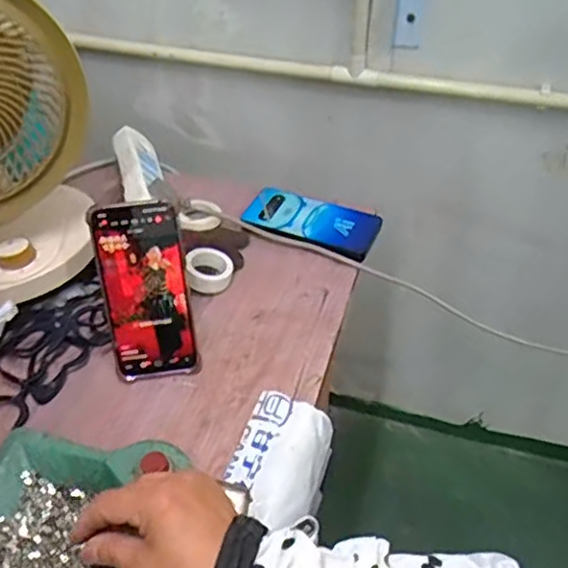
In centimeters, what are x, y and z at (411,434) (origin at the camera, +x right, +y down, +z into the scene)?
(29.1, 34.4, 140.1)

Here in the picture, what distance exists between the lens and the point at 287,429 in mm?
548

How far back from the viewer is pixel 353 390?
1399mm

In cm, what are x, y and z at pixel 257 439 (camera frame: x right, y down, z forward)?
(-2.3, 13.7, 53.9)

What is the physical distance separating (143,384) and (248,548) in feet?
0.855

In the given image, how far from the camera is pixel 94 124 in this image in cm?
107.3

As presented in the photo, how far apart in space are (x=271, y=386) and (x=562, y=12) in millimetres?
540

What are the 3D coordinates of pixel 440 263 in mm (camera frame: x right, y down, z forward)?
(286, -38, 1118)

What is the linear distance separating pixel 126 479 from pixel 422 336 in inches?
35.62

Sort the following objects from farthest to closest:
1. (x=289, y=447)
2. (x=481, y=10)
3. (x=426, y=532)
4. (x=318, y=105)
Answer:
(x=426, y=532), (x=318, y=105), (x=481, y=10), (x=289, y=447)

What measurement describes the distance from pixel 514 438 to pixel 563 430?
4.20 inches

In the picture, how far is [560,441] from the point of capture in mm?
1312

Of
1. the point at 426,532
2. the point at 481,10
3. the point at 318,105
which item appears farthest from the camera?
the point at 426,532

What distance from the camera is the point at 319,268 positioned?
694mm

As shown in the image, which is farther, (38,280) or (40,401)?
(38,280)

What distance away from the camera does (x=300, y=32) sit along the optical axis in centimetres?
83.3

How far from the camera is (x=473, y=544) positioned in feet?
4.281

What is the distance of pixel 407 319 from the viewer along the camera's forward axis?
1229 mm

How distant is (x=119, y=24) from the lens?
2.985ft

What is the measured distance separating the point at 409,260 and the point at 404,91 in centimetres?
35.9

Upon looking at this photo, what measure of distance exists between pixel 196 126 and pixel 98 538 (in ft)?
2.498

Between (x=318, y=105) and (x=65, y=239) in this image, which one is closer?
(x=65, y=239)
